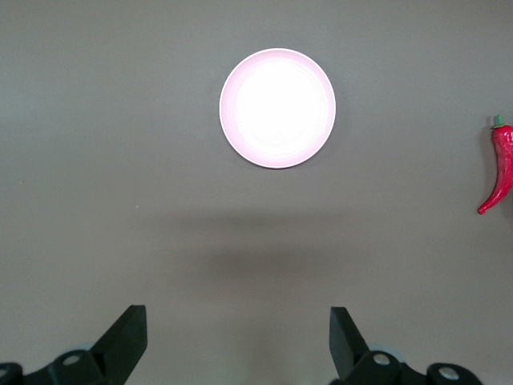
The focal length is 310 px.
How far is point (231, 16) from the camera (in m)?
0.524
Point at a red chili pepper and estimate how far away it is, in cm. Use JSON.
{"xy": [501, 184], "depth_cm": 55.4}
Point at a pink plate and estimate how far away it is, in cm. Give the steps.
Location: (276, 103)
Opposite edges: (235, 149), (318, 66)
Span in the image = √((318 − 235)² + (149 − 66)²) = 117 px
Real span ≈ 19.6 cm
Distance from the camera = focal length × real span / span in the image = 310 × 19.6 / 117 = 51.9 cm
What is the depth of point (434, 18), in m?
0.519
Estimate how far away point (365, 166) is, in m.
0.563
